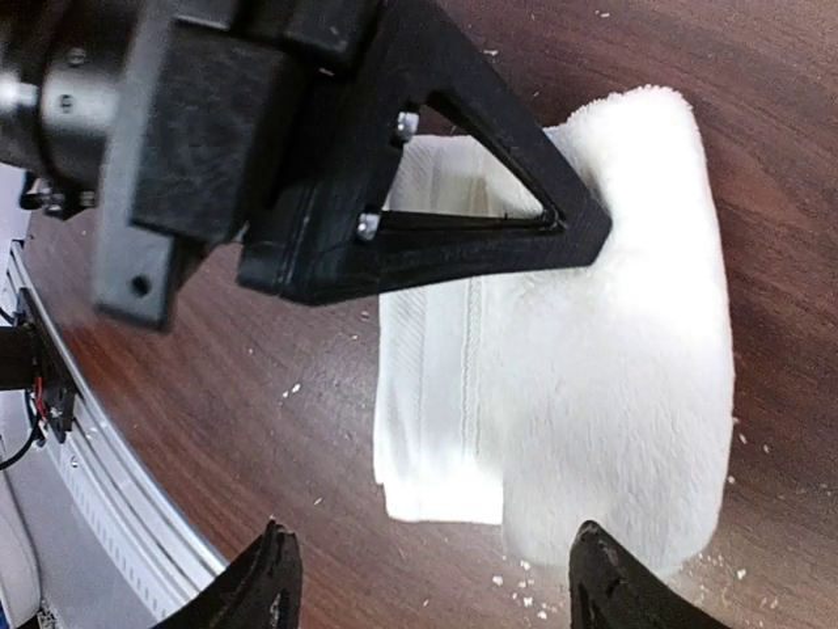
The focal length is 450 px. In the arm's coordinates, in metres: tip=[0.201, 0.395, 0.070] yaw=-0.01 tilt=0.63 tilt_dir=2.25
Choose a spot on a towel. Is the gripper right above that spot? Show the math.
Towel: pixel (551, 400)
Going straight down, the gripper lands at: (494, 488)
Error right in the picture ≈ 0.021 m
Error up in the picture ≈ 0.031 m
Picture right, in the arm's axes = (cos(yaw), sin(yaw)) = (cos(-0.01), sin(-0.01)) = (1.000, -0.010)
Picture up, in the arm's axes = (-sin(yaw), cos(yaw)) = (0.010, 1.000)
Move = error right · picture right + error up · picture up = 0.021 · (1.000, -0.010) + 0.031 · (0.010, 1.000) = (0.021, 0.031) m
Target = tip + move = (0.201, 0.395) + (0.021, 0.031) = (0.222, 0.426) m
Distance to move = √(0.021² + 0.031²) = 0.037 m
Lined up (within 0.02 m)? 0.037 ≥ 0.02, so no
